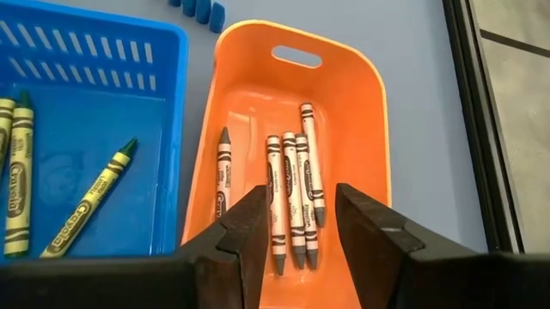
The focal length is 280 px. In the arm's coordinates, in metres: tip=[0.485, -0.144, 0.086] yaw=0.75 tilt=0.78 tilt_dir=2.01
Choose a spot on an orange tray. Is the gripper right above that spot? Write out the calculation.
Orange tray: pixel (361, 120)
Spot straight below the gripper: (254, 227)
Error right in the image ≈ 0.059 m
Error up in the image ≈ 0.064 m
Image right, in the arm's axes = (cos(yaw), sin(yaw)) = (cos(0.75), sin(0.75)) = (0.732, 0.682)
Image up, in the arm's axes = (-sin(yaw), cos(yaw)) = (-0.682, 0.732)
Move = error right × image right + error up × image up = 0.059 × (0.732, 0.682) + 0.064 × (-0.682, 0.732) = (0.000, 0.087) m
Target = tip + move = (0.485, -0.144) + (0.000, 0.087) = (0.485, -0.057) m
Distance to move = √(0.000² + 0.087²) = 0.087 m
Lined up (within 0.02 m)? 0.087 ≥ 0.02, so no
